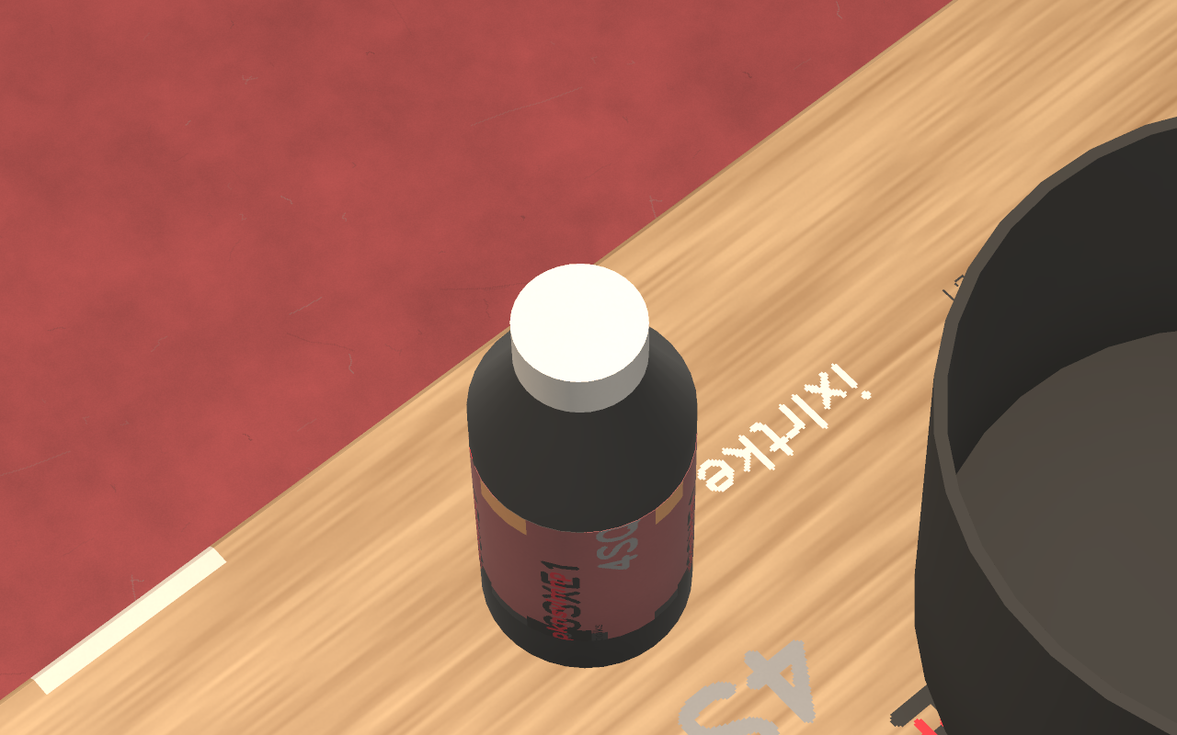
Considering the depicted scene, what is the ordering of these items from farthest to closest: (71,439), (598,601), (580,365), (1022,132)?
(71,439), (1022,132), (598,601), (580,365)

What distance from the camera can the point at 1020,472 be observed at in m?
0.826

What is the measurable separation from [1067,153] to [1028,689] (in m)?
0.204

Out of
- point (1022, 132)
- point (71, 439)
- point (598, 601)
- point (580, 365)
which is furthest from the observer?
point (71, 439)

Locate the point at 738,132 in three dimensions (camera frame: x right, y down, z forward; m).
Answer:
(0.081, -0.127, 1.799)

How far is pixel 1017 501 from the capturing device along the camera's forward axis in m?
0.822

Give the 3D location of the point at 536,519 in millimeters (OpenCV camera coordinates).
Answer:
(-12, 34, 744)

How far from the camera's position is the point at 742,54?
1.826 m

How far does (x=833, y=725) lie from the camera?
0.796 metres

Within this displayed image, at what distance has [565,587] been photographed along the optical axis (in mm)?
769

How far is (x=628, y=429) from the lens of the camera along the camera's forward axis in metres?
0.728

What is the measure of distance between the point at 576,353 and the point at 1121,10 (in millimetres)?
259

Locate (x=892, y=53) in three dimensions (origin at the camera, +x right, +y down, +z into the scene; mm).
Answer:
(82, -85, 897)

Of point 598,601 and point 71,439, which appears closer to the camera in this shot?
point 598,601

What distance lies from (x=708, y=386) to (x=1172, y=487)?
11.9cm

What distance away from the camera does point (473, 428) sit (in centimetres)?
74.4

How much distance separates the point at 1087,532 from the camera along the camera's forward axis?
0.817 meters

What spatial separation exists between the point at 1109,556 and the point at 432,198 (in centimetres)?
99.8

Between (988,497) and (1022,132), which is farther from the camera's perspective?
(1022,132)

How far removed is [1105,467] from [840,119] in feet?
0.410

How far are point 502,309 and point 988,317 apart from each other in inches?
38.50

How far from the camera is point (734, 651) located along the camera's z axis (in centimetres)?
80.7
